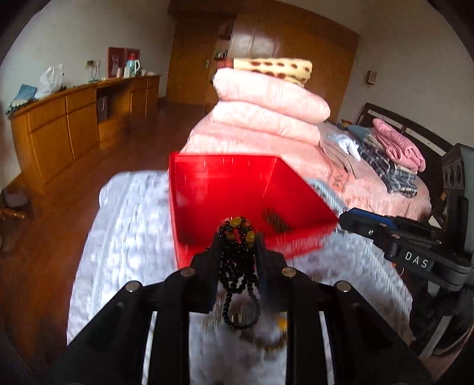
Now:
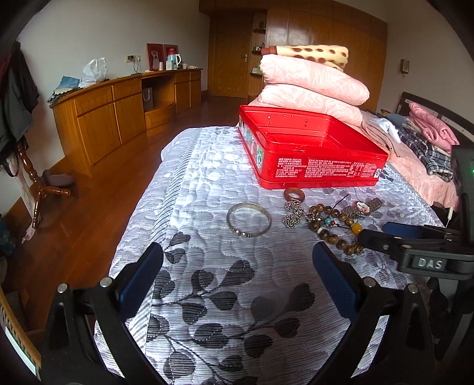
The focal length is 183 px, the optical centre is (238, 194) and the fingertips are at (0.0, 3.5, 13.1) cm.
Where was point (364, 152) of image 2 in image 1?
[305, 230]
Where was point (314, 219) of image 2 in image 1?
[234, 322]
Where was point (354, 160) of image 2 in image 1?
[293, 239]
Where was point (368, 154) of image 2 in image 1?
[311, 228]
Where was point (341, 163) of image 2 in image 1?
[277, 244]
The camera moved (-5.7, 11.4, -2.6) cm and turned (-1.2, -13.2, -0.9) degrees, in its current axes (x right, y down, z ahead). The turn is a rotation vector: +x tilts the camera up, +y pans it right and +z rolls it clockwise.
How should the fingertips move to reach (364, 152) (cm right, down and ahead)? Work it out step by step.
In image 1: (305, 230)
Lens distortion: too large to triangulate
Depth ≈ 23.1 cm
Right of the camera ≈ 19.8 cm
Down from the camera ≈ -6.6 cm
Offset = (right, down, depth) − fingertips = (19.8, -6.6, 23.1) − (0.0, 3.5, 13.1) = (19.8, -10.1, 10.0) cm
Would closing now pinch that exact spot? no
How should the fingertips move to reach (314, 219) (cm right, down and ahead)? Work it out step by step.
In image 1: (234, 322)
Lens distortion: too large to triangulate
Depth ≈ 20.2 cm
Right of the camera ≈ 9.1 cm
Down from the camera ≈ 3.0 cm
Offset = (right, down, depth) − fingertips = (9.1, 3.0, 20.2) − (0.0, 3.5, 13.1) = (9.1, -0.5, 7.1) cm
Would closing now pinch that exact spot? no
